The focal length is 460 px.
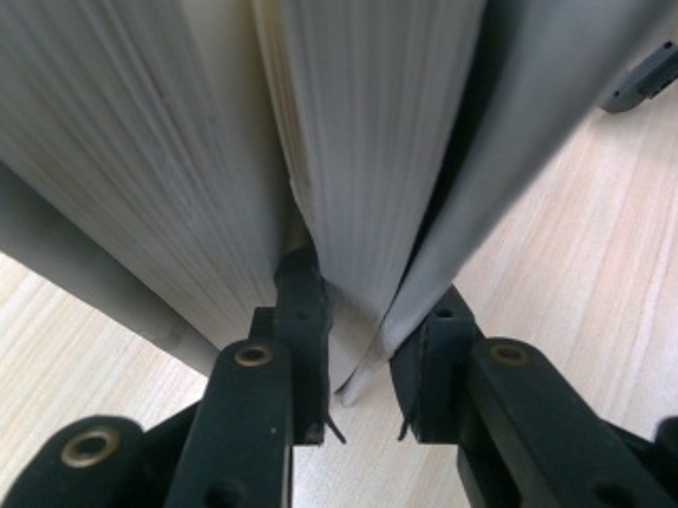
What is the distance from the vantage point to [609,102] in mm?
244

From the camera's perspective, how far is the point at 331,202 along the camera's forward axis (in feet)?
0.233

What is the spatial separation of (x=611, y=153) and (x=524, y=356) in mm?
219

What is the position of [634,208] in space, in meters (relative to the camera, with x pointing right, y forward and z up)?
(0.146, 0.236, 0.023)

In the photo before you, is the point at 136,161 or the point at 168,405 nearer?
the point at 136,161

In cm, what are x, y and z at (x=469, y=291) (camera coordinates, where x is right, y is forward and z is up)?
(6.3, 22.8, -1.8)

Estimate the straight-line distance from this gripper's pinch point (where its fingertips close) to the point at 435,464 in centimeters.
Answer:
12.7

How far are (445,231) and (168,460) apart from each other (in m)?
0.052

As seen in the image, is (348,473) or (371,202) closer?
(371,202)

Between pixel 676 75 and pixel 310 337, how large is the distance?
251 mm

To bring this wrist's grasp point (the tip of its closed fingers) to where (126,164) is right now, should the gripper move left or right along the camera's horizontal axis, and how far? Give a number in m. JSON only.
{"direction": "left", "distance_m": 0.033}

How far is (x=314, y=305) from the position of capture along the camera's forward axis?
82 millimetres

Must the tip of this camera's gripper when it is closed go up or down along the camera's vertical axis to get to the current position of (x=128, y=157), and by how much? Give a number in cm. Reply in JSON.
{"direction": "up", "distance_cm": 2.1}

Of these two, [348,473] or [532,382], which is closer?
[532,382]

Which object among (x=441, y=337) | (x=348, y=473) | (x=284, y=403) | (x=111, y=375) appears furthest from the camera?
(x=111, y=375)

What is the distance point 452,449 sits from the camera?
0.203 meters

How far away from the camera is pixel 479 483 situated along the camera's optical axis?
2.86 inches

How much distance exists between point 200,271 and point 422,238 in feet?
0.150

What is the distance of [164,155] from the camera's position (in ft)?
0.210

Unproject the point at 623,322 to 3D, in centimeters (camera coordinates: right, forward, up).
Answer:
(12.9, 21.6, -3.1)

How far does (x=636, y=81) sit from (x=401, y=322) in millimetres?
218

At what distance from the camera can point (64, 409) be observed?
0.219m

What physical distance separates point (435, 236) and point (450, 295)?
0.076 ft

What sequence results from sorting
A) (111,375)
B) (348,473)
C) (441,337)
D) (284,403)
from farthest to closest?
(111,375) → (348,473) → (441,337) → (284,403)

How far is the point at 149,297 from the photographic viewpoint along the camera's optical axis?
0.102 metres

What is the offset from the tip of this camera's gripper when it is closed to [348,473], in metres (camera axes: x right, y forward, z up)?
(0.001, 0.088, -0.089)

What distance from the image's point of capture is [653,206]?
0.236 m
